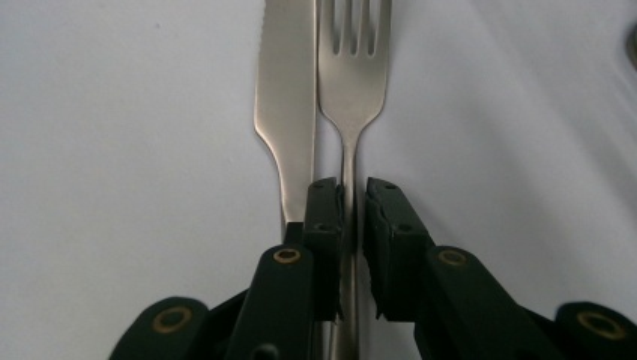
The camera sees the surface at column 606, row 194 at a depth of 10.8 centimetres.
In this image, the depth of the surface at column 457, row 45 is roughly 11.1 centimetres.
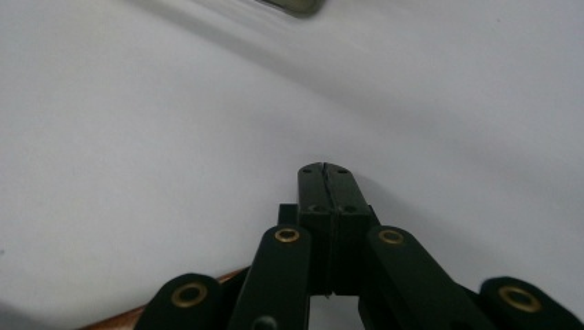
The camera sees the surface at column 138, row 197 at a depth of 10.9 centimetres.
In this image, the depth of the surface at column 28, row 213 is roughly 10.6 centimetres.
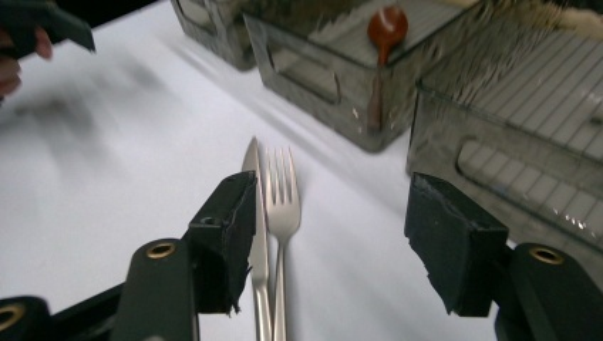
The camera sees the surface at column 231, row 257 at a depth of 7.2 centimetres.
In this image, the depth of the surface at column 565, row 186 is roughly 19.4 centimetres.
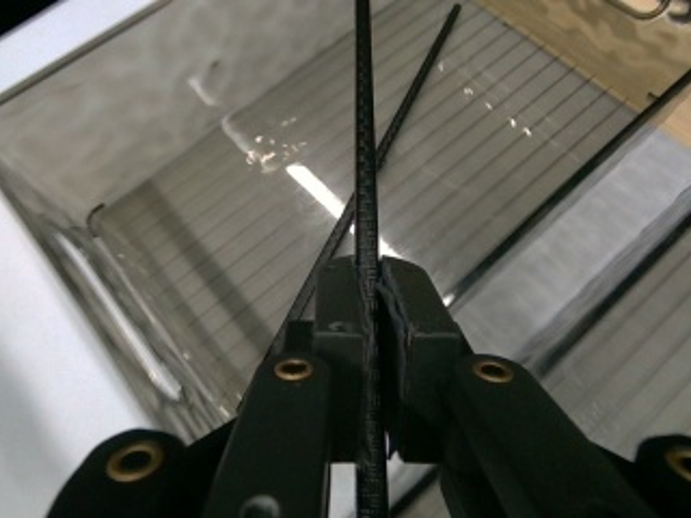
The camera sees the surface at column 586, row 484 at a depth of 5.1 centimetres.
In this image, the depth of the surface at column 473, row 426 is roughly 6.3 centimetres.
